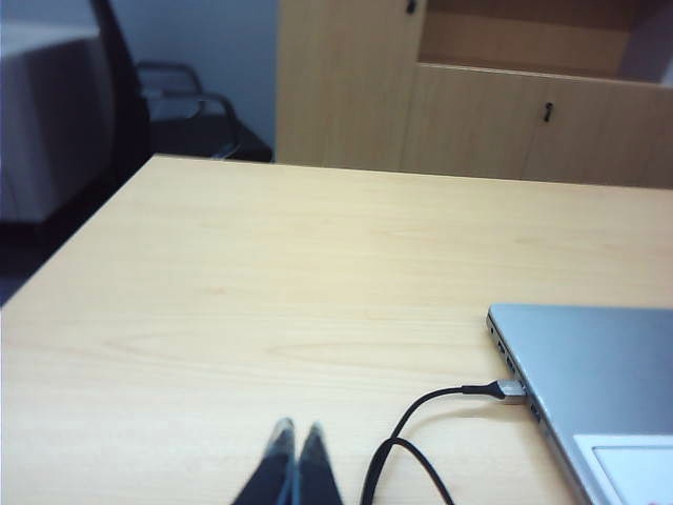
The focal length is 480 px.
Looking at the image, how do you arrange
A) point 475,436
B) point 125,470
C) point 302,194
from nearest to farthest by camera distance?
point 125,470, point 475,436, point 302,194

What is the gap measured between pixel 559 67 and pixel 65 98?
80.95 inches

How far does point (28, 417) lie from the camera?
284mm

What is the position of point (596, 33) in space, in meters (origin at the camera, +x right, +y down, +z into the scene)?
(1.126, -0.989, 2.147)

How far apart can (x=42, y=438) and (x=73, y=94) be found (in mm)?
1951

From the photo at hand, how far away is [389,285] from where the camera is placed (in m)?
0.441

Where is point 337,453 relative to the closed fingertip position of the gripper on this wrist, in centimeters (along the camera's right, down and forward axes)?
(0.4, 7.7, 18.1)

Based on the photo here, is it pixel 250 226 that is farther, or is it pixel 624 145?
pixel 624 145

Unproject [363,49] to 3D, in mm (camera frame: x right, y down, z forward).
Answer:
(64, -736, 1728)

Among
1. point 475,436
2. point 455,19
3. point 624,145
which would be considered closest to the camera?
point 475,436

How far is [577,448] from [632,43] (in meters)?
2.420

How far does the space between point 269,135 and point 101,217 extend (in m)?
1.929

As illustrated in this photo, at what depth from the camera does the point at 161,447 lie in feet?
0.893

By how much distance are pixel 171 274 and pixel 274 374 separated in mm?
161

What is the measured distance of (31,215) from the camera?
5.511ft

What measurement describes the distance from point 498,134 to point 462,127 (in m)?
0.152

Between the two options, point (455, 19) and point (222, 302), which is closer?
point (222, 302)

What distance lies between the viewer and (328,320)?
38.6 cm

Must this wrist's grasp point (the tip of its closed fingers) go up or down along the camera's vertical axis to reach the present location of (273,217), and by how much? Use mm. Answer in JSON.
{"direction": "up", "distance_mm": 80}

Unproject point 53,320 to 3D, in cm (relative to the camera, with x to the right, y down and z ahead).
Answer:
(-22.1, 5.0, 36.3)

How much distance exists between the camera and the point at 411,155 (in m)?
1.926

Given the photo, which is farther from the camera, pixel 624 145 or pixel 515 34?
pixel 515 34

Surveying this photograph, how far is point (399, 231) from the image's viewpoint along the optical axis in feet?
1.777

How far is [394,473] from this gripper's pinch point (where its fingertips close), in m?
0.195

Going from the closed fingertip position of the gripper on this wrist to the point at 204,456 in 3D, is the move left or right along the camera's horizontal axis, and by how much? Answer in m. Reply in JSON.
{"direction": "left", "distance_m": 0.070}

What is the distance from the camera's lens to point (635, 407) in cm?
29.6

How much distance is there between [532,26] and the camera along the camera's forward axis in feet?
6.968
